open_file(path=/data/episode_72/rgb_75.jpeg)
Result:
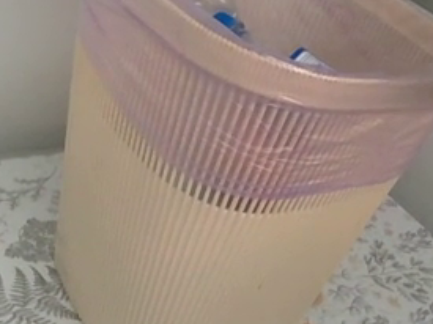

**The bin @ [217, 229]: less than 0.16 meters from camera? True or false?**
False.

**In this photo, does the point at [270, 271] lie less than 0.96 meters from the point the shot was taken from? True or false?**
True.

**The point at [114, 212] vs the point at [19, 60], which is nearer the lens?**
The point at [114, 212].

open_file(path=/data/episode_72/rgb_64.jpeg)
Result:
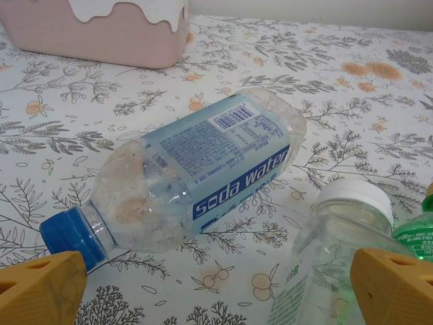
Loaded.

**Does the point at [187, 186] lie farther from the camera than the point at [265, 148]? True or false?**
False.

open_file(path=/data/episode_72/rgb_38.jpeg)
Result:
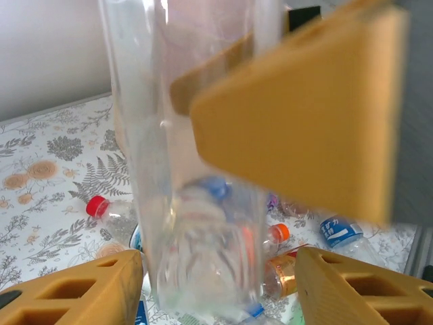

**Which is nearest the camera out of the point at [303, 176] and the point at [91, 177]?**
The point at [303, 176].

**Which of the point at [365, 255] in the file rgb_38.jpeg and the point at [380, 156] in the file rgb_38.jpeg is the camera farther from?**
The point at [365, 255] in the file rgb_38.jpeg.

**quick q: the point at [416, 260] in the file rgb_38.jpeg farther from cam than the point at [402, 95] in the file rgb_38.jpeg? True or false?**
True.

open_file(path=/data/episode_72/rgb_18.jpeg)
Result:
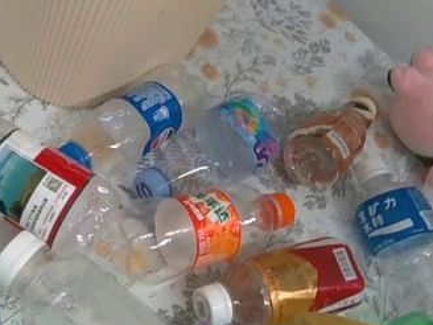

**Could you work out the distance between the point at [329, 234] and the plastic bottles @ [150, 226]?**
Roughly 0.21 meters.

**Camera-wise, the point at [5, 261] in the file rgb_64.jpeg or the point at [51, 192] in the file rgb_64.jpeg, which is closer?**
The point at [5, 261] in the file rgb_64.jpeg.

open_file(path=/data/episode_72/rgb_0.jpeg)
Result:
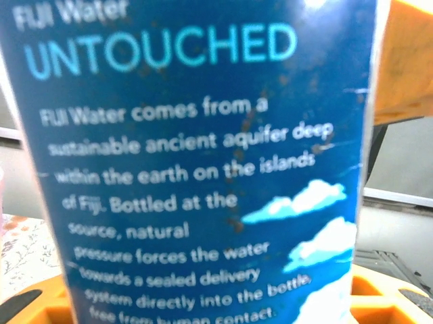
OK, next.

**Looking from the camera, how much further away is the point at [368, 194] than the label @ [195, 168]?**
Roughly 0.79 meters.

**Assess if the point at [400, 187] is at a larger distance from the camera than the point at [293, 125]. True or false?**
True.

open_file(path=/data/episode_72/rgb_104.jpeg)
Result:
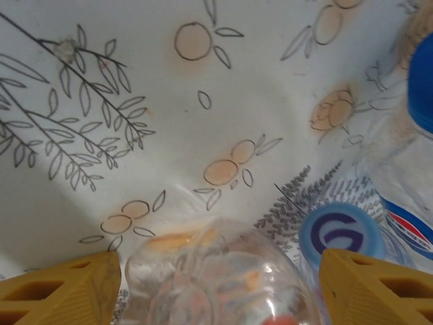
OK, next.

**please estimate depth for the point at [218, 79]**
Roughly 0.06 meters.

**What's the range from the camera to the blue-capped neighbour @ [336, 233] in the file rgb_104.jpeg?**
Roughly 0.11 meters.

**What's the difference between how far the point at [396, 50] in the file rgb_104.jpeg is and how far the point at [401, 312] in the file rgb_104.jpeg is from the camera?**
Roughly 0.03 meters.

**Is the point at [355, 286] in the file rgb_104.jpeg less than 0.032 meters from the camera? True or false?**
False.

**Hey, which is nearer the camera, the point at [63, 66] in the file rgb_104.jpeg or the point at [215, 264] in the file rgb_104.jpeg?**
The point at [63, 66] in the file rgb_104.jpeg.

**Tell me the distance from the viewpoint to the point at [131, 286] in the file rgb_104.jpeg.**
Roughly 0.11 meters.

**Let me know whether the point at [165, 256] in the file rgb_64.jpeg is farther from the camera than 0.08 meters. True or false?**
True.

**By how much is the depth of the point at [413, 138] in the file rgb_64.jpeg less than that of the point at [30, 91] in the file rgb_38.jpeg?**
0.26 meters.

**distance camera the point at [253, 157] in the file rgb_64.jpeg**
Roughly 0.16 meters.

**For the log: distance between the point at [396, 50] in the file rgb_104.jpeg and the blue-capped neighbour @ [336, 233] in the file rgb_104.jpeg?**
Roughly 0.07 meters.

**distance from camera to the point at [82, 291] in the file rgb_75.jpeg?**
Roughly 0.50 meters.

